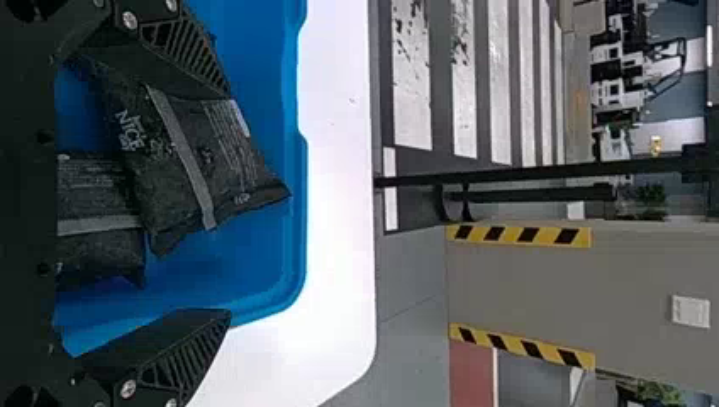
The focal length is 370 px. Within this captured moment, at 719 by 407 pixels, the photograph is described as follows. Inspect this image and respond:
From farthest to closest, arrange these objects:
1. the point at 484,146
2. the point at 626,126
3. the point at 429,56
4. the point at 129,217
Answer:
the point at 626,126 > the point at 484,146 > the point at 429,56 > the point at 129,217

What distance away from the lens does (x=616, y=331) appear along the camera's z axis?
1.748 meters

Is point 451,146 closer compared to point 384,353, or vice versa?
point 384,353

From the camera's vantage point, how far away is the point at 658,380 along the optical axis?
165.3 cm

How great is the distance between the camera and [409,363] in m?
1.918

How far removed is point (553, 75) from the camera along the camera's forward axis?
4.935 m

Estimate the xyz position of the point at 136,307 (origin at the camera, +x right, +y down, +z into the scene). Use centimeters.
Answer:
(-12.1, 5.6, 19.3)

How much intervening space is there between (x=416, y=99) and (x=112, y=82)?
194.3 centimetres

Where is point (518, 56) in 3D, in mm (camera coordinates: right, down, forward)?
(1509, -1436, 3619)

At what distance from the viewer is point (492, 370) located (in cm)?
214.6

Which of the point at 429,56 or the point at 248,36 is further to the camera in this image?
the point at 429,56

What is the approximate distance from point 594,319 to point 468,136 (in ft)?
4.548

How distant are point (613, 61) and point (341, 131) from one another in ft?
29.654

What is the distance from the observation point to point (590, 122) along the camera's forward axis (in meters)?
7.113

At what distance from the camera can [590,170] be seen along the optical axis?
1.195m

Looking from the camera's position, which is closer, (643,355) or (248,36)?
(248,36)

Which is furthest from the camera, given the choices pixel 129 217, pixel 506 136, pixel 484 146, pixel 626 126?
pixel 626 126

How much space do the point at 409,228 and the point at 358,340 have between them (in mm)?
1545

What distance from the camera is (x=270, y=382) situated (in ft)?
1.076

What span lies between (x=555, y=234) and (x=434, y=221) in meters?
0.643

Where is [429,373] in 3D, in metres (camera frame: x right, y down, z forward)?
(0.368, 0.982, 2.091)

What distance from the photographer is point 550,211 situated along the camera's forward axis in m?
4.625

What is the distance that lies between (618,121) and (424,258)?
27.021ft
